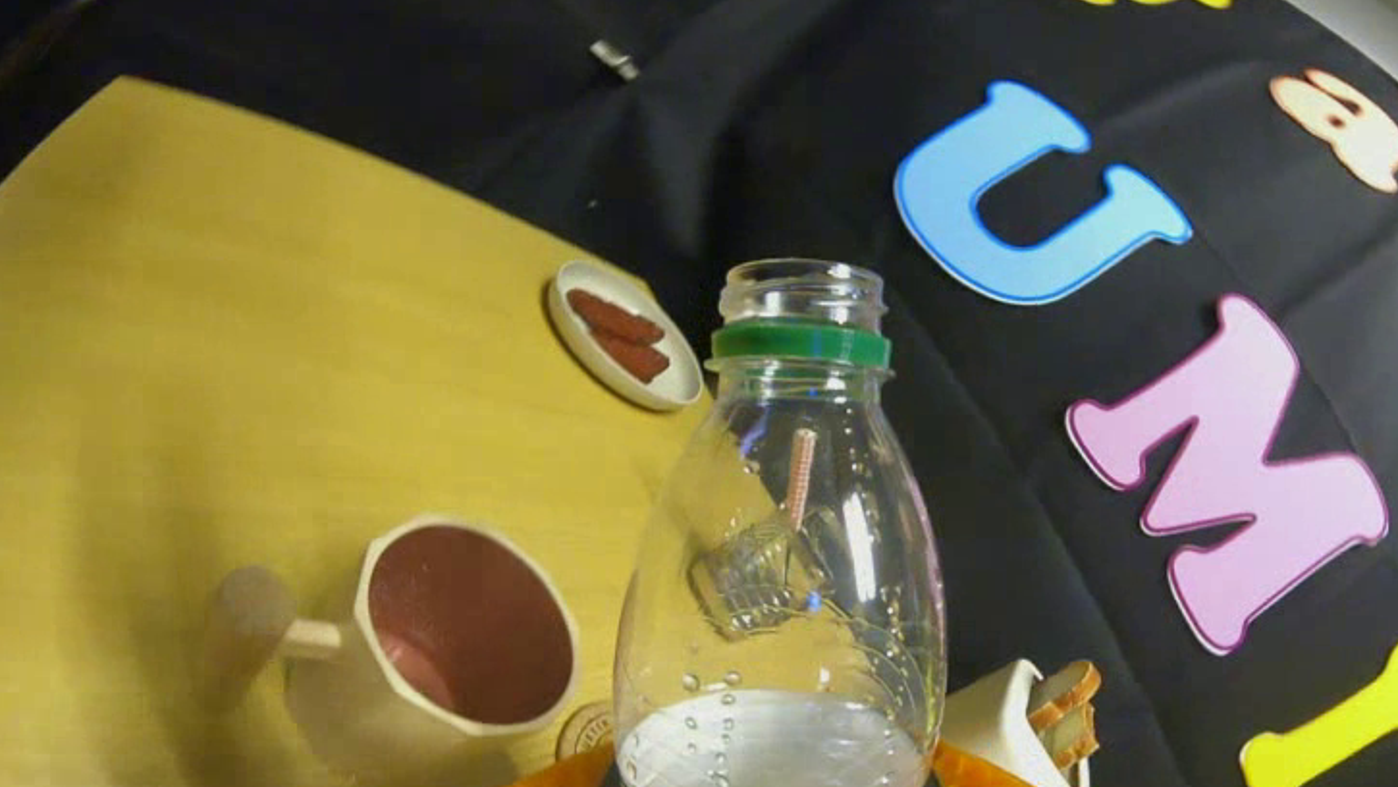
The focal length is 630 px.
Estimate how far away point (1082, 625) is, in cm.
60.3
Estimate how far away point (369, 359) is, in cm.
36.3
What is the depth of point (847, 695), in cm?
9.5
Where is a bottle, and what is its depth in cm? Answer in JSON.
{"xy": [781, 651], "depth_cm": 9.4}
